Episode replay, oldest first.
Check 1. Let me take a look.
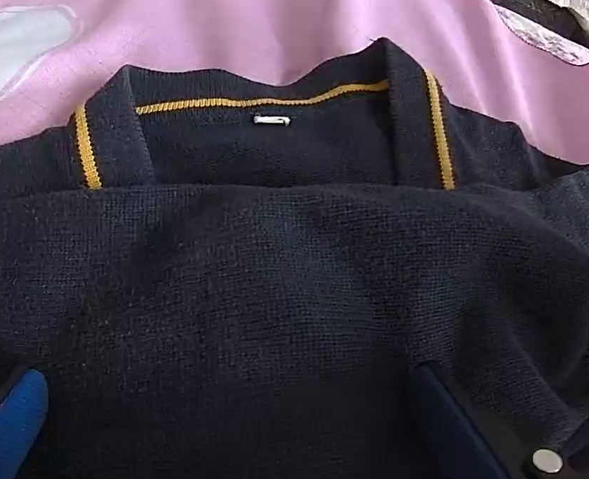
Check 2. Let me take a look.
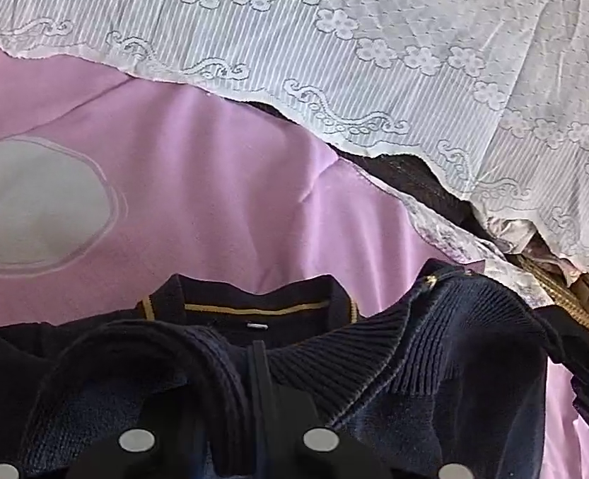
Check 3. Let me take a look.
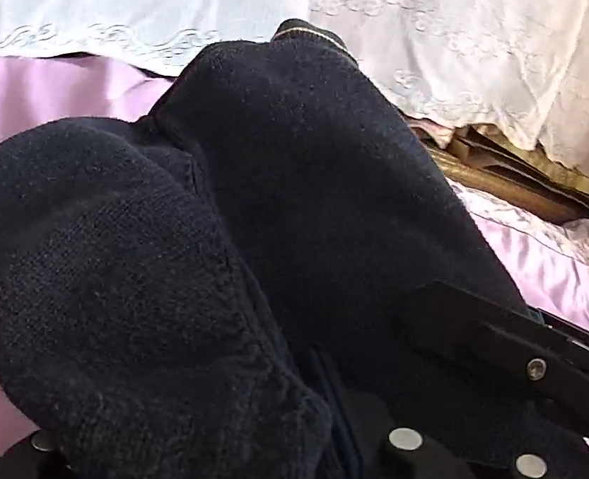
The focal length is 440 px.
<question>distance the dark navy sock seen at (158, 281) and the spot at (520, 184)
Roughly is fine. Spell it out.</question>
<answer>eighty-seven centimetres</answer>
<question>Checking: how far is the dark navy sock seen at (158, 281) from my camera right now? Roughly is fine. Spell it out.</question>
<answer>nine centimetres</answer>
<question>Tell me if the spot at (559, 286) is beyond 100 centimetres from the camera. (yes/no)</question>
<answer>no</answer>
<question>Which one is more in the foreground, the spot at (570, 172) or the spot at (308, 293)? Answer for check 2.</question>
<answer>the spot at (308, 293)</answer>
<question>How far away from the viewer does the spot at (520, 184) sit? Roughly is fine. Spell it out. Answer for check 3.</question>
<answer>eighty centimetres</answer>
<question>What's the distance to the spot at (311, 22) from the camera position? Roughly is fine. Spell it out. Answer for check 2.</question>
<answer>forty-nine centimetres</answer>
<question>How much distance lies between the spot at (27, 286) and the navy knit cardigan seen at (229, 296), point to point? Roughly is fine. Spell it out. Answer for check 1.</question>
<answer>six centimetres</answer>
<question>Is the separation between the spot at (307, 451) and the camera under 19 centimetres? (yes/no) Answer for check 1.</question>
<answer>yes</answer>
